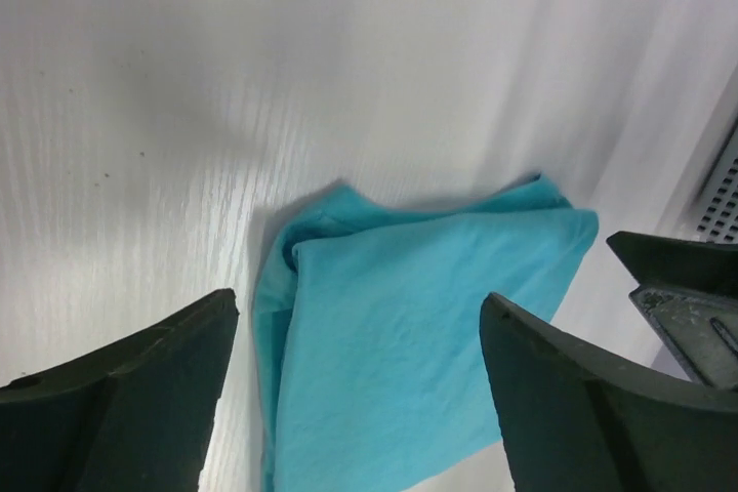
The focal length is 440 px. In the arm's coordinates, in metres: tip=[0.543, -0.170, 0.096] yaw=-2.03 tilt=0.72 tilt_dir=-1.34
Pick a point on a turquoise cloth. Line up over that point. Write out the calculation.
Turquoise cloth: pixel (379, 277)
Spot straight below the gripper: (269, 236)
Offset right in the picture ≈ 0.046 m
Offset up in the picture ≈ -0.024 m
Picture right, in the arm's axes = (cos(yaw), sin(yaw)) = (cos(-2.03), sin(-2.03)) = (-0.443, -0.896)
Picture up, in the arm's axes = (-sin(yaw), cos(yaw)) = (0.896, -0.443)
Move = offset right × picture right + offset up × picture up = 0.046 × (-0.443, -0.896) + (-0.024) × (0.896, -0.443) = (-0.042, -0.031) m
Target = tip + move = (0.543, -0.170) + (-0.042, -0.031) = (0.501, -0.201) m
Distance to move = √((-0.042)² + (-0.031)²) = 0.052 m
Already lined up (within 0.02 m)? 0.052 ≥ 0.02, so no
